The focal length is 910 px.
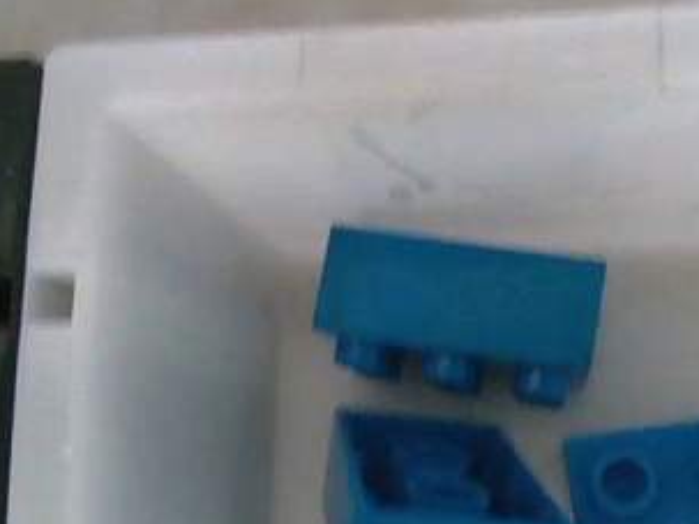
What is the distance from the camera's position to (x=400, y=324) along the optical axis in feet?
0.500

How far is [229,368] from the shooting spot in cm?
16.7

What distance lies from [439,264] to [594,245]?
0.122ft

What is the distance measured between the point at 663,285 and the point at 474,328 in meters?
0.050

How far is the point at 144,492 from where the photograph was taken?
13.4 centimetres

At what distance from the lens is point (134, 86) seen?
0.124 metres

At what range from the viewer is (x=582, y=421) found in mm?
175

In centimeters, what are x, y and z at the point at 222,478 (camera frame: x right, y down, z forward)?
(-2.3, 3.9, 16.1)

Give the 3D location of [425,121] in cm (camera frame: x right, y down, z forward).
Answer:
(1.0, -1.8, 12.1)

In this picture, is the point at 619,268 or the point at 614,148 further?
the point at 619,268

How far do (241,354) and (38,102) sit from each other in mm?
63

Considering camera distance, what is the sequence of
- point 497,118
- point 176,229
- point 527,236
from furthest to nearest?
point 527,236, point 176,229, point 497,118

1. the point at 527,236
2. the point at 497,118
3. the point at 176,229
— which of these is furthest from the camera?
the point at 527,236

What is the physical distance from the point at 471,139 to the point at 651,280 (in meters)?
0.071

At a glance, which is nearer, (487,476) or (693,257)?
(487,476)

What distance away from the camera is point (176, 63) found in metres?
0.123

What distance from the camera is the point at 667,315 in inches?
6.91

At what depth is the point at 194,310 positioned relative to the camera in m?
0.154

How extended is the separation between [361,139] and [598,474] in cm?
6.0

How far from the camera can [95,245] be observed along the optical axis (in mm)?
124

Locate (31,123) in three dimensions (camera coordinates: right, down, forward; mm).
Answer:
(-43, -19, 126)

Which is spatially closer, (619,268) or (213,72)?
(213,72)

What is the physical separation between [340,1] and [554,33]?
4.15 inches
